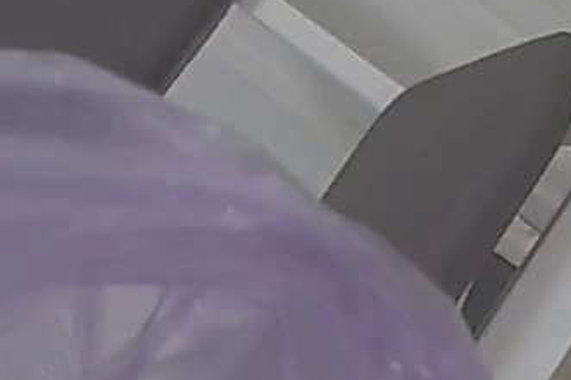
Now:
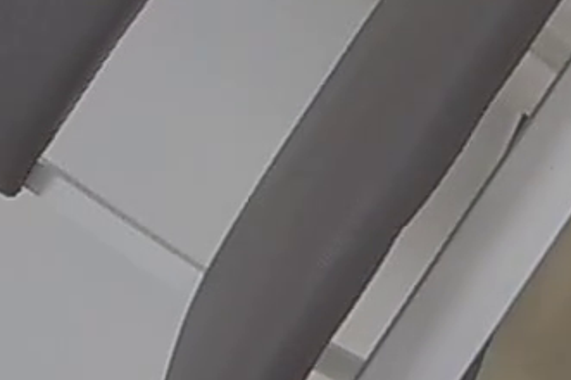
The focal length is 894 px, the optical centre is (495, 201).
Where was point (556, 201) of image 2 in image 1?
[527, 377]
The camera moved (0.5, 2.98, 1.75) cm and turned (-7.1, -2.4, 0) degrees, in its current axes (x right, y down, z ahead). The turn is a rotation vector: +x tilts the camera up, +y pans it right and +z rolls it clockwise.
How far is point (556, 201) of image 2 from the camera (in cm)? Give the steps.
In image 1: (527, 377)
Lens distortion: small
With the camera's turn undone = (527, 377) rotated by (7.1, 2.4, 0) degrees = (564, 264)
Disparity in y = 264 - 201 = 63 px
Pixels from centre = 264 - 201 = 63 px
Depth = (focal length * move down - pixels from centre * move ahead) / disparity = (894 * 2.98 - 63 * 1.75) / 63 = (2664.12 - 110.25) / 63 = 2553.87 / 63 = 40.5 cm
